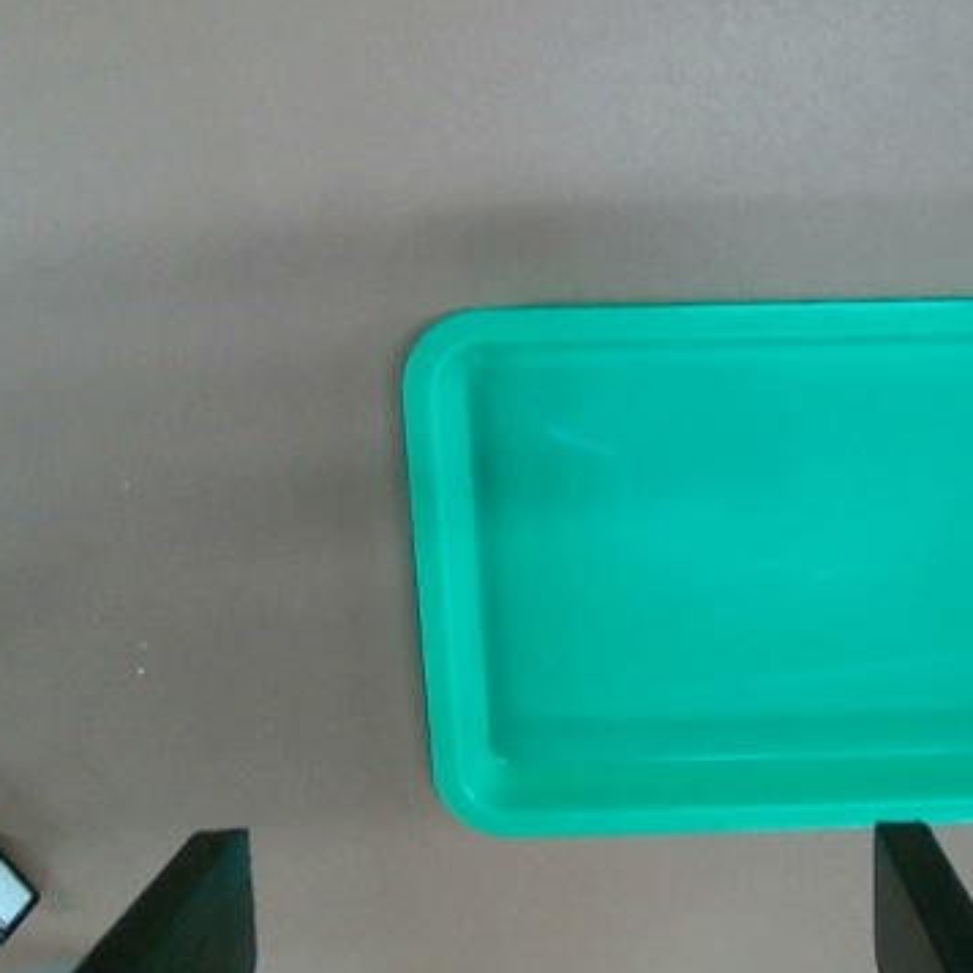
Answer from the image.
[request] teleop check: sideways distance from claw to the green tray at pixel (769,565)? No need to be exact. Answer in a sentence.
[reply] The side-to-side move that centers the gripper on the green tray at pixel (769,565) is 8 cm to the right.
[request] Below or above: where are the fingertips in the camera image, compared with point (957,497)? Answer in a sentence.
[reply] The fingertips appear below point (957,497) in the camera image.
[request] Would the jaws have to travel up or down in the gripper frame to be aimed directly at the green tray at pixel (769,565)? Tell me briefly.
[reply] It's down.
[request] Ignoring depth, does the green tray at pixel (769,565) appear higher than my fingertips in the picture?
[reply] Yes.
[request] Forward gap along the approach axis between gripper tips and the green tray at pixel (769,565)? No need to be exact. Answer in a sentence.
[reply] Projected onto the approach axis, the distance from the fingertips to the green tray at pixel (769,565) comes to 35 cm.
